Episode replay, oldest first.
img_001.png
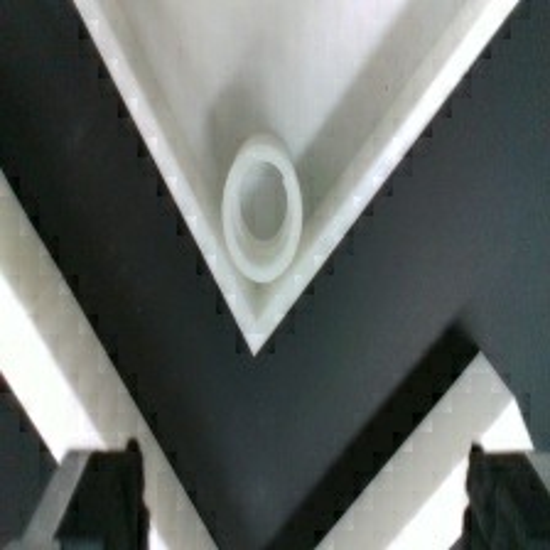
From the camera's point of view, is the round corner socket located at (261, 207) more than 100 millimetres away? Yes
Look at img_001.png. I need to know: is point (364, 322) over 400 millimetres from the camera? No
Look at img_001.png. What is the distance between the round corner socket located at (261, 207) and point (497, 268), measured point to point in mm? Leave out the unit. 119
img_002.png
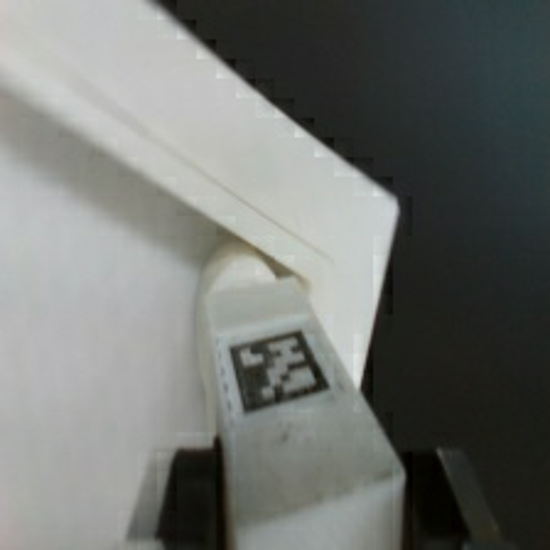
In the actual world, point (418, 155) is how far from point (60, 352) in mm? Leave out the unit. 154
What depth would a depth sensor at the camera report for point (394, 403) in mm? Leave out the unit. 185
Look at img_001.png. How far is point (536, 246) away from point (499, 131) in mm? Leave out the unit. 41
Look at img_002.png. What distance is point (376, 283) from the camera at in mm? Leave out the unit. 144
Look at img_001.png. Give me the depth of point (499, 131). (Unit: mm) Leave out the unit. 185
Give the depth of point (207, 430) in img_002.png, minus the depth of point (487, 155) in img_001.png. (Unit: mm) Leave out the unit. -28
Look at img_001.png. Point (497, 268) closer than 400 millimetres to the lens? Yes
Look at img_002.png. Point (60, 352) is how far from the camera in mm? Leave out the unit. 143
